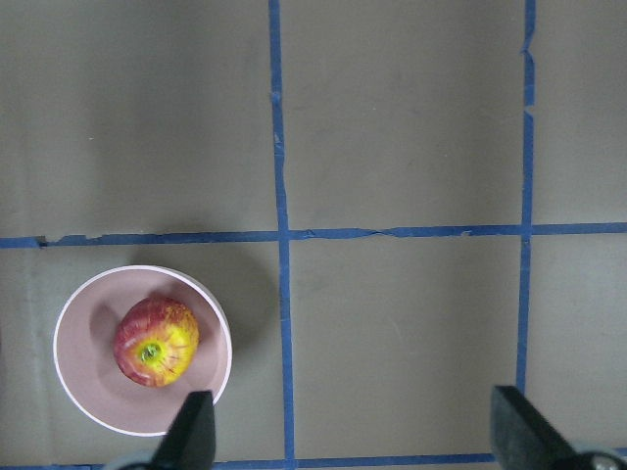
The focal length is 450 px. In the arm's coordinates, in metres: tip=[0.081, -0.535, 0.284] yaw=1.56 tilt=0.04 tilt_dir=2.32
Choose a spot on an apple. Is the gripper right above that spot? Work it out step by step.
Apple: pixel (155, 343)
Where the gripper would land: (320, 276)
Error right in the picture ≈ -0.145 m
Error up in the picture ≈ -0.047 m
Picture right, in the arm's axes = (cos(yaw), sin(yaw)) = (cos(1.56), sin(1.56)) = (0.011, 1.000)
Picture up, in the arm's axes = (-sin(yaw), cos(yaw)) = (-1.000, 0.011)
Move = error right * picture right + error up * picture up = -0.145 * (0.011, 1.000) + (-0.047) * (-1.000, 0.011) = (0.045, -0.146) m
Target = tip + move = (0.081, -0.535) + (0.045, -0.146) = (0.126, -0.681) m
Length of the move = sqrt(0.045^2 + (-0.146)^2) = 0.153 m
Lined up (within 0.02 m)? 0.153 >= 0.02, so no
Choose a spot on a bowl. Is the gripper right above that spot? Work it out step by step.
Bowl: pixel (127, 406)
Where the gripper would land: (320, 276)
Error right in the picture ≈ -0.178 m
Error up in the picture ≈ -0.111 m
Picture right, in the arm's axes = (cos(yaw), sin(yaw)) = (cos(1.56), sin(1.56)) = (0.011, 1.000)
Picture up, in the arm's axes = (-sin(yaw), cos(yaw)) = (-1.000, 0.011)
Move = error right * picture right + error up * picture up = -0.178 * (0.011, 1.000) + (-0.111) * (-1.000, 0.011) = (0.109, -0.179) m
Target = tip + move = (0.081, -0.535) + (0.109, -0.179) = (0.190, -0.714) m
Length of the move = sqrt(0.109^2 + (-0.179)^2) = 0.210 m
Lined up (within 0.02 m)? 0.210 >= 0.02, so no
